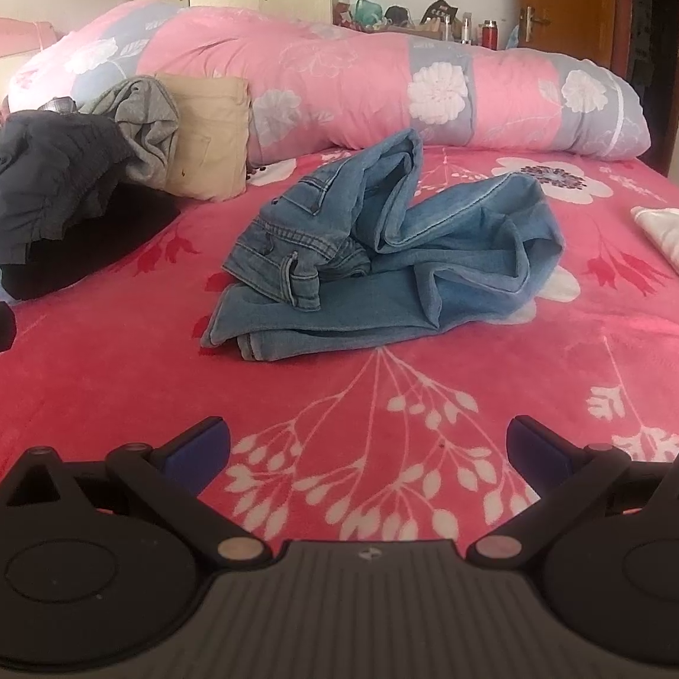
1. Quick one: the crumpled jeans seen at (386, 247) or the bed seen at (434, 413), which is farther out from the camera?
The crumpled jeans
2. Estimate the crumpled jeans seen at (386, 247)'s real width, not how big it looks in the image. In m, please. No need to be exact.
Approximately 0.18 meters
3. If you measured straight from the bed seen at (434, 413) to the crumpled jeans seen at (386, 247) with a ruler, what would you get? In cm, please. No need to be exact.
Approximately 17 centimeters
